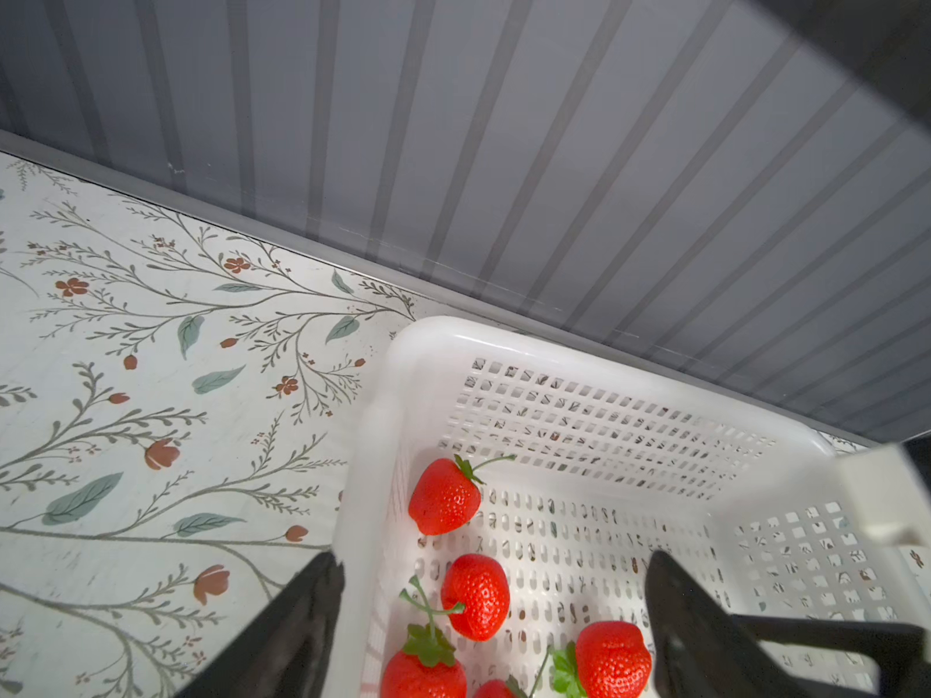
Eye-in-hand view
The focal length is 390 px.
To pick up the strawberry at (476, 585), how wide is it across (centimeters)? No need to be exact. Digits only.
4
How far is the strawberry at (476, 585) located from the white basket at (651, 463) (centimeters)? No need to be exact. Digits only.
16
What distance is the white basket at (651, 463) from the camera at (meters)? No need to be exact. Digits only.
0.30
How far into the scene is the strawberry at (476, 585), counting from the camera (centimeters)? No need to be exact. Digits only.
21
